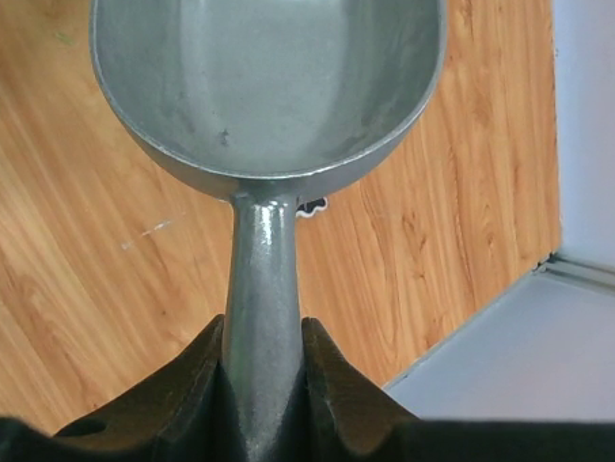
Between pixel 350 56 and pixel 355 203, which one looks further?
pixel 355 203

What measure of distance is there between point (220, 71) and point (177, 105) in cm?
1.8

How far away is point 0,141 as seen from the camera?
32.5cm

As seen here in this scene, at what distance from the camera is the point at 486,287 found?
0.679m

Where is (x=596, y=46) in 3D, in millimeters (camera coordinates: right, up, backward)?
(338, 214, -636)

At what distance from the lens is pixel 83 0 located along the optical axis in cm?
33.9

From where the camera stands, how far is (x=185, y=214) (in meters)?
0.410

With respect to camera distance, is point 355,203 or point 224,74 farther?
point 355,203

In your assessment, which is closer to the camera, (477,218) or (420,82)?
(420,82)

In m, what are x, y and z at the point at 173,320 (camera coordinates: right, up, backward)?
(-0.109, -0.072, -0.420)

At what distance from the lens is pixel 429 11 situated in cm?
13.3

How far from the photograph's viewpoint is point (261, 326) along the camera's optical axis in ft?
0.344

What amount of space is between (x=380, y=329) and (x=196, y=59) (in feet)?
1.517

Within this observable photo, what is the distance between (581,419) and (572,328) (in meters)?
0.155

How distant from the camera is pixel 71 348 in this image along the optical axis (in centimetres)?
37.5

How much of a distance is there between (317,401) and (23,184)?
31.6 centimetres

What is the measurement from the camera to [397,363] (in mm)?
603

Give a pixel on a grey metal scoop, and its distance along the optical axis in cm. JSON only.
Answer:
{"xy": [268, 61], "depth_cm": 15.5}
